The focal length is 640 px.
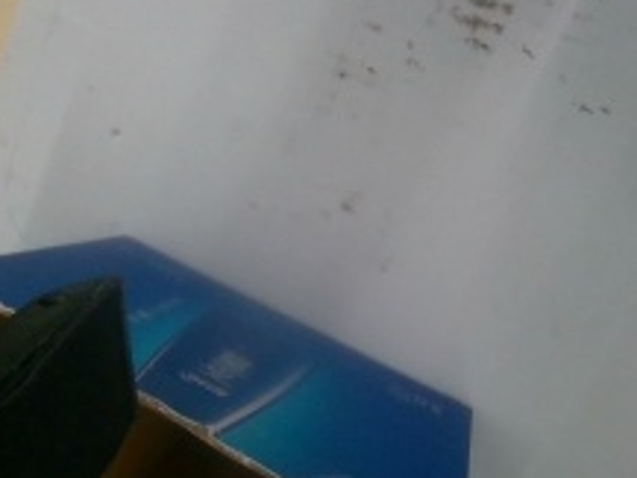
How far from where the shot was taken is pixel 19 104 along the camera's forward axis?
0.43 m

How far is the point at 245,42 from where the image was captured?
385 mm

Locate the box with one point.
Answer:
(312,409)

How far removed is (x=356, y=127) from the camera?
37.4cm

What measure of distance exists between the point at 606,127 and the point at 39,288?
0.977 ft

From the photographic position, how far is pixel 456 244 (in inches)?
14.50

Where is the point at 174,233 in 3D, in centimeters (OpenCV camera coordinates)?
(-9.1, -0.3, 41.2)

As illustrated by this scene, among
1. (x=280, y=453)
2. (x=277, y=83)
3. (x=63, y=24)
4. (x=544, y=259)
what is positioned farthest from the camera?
(x=63, y=24)

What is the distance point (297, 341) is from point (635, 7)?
257 mm

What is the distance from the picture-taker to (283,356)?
1.101ft

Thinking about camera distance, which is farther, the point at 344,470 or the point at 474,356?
the point at 474,356

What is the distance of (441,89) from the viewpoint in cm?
36.0

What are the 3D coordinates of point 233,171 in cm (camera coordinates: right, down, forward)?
(-5.2, -4.1, 39.6)

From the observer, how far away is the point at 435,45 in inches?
14.10

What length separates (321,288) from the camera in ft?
1.28

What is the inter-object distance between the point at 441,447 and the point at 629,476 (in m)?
0.14

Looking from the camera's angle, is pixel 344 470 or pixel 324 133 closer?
pixel 344 470

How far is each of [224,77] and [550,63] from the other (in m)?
0.19
